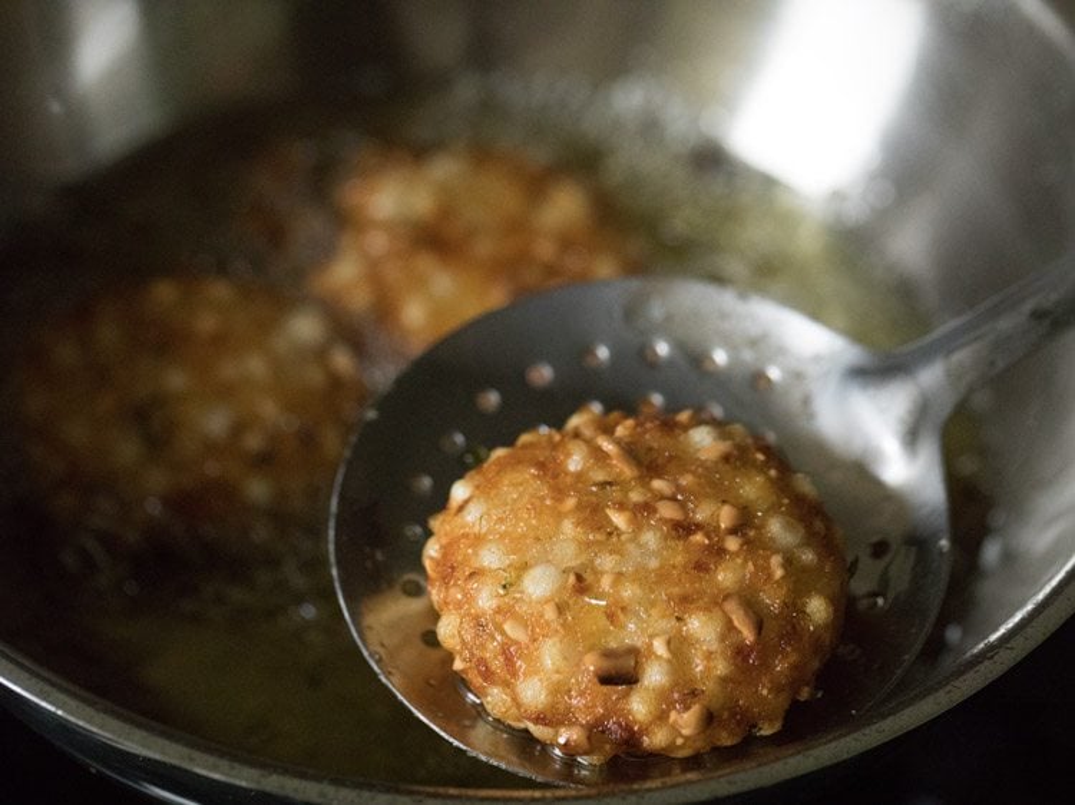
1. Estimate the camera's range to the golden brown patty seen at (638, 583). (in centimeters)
32.3 centimetres
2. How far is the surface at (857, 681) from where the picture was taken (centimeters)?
34.6 centimetres
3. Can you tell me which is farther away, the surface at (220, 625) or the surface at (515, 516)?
the surface at (220, 625)
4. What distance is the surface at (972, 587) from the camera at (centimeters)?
39.8 centimetres
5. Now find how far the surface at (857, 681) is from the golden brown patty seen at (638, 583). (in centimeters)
5.0 centimetres
